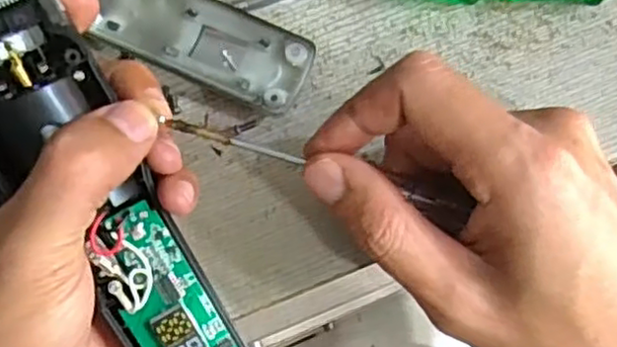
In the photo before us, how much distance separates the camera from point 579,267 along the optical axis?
7.50 inches

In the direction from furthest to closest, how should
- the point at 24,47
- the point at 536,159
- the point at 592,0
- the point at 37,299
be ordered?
the point at 592,0, the point at 24,47, the point at 37,299, the point at 536,159

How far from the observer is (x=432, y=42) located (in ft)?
0.934

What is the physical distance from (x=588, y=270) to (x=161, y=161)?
14.1 cm

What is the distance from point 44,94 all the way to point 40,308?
0.067 metres

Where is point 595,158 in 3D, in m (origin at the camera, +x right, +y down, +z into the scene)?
(0.090, -0.005, 0.205)

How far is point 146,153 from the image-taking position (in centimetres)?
22.3

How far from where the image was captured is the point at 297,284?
271mm

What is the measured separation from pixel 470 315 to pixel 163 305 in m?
0.108

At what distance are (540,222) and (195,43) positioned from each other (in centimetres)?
16.8

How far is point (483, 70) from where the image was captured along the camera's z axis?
280 millimetres

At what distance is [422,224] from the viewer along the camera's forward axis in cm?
21.3

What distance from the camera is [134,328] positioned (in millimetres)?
241

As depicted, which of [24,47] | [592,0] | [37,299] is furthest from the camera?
[592,0]

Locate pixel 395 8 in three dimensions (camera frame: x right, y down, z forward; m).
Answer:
(0.037, -0.070, 0.289)

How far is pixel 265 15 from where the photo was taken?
294 mm

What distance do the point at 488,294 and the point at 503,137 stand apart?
0.164 feet

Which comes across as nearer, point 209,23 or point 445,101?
point 445,101

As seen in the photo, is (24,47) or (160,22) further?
(160,22)

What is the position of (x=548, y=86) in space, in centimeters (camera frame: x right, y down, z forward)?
(10.0, -3.6, 27.5)

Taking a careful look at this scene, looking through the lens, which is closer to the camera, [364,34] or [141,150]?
[141,150]

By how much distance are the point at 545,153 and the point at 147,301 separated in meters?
0.144

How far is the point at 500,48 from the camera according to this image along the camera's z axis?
280 mm
